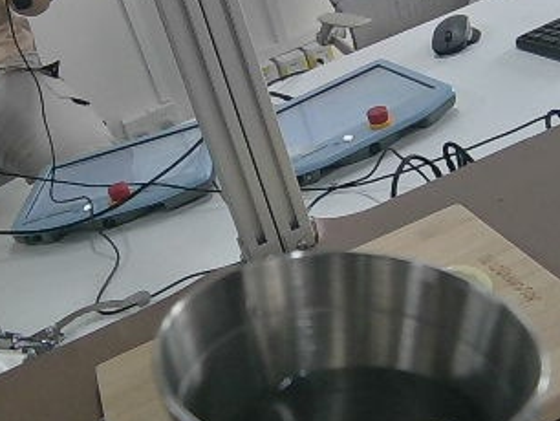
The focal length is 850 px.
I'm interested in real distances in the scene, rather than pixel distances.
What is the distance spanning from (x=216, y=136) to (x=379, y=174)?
15.89 inches

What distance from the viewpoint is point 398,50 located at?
1.430m

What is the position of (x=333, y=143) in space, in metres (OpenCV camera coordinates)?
(0.071, -0.088, 1.119)

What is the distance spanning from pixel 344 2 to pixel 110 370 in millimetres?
1757

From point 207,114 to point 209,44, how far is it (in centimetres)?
5.8

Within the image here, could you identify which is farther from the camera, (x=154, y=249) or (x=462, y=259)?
(x=154, y=249)

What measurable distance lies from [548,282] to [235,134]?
0.877ft

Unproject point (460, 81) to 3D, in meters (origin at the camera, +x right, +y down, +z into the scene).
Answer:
(0.265, -0.190, 1.244)

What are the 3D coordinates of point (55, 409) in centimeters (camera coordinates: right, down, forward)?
(-17.4, 15.4, 67.0)

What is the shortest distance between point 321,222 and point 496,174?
166 millimetres

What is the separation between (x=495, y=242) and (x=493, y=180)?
12.4 cm

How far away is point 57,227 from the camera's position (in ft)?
3.801

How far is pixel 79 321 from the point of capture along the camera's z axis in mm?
975

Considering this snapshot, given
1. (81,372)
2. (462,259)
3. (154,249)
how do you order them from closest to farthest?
(462,259)
(81,372)
(154,249)

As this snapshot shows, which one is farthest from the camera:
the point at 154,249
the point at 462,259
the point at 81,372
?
the point at 154,249

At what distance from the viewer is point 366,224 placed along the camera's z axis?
0.756m

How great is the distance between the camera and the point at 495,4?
1.490 meters

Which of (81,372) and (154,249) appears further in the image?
(154,249)

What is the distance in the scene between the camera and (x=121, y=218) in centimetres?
115.0

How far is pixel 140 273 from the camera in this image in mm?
1033

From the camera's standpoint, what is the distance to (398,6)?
7.456 ft

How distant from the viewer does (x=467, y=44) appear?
1.360 metres
